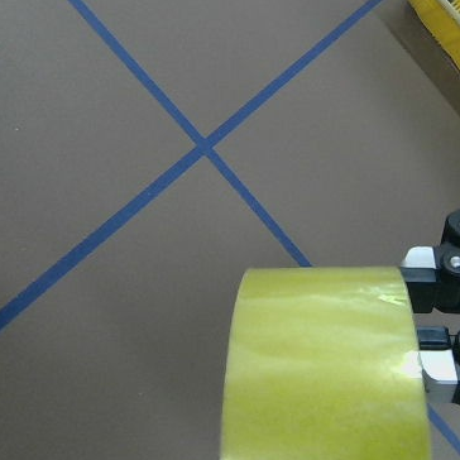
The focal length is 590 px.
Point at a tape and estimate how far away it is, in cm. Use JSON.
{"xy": [325, 388], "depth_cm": 14.9}
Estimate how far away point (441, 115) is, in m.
0.673
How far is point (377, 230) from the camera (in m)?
0.563
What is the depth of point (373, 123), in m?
0.610
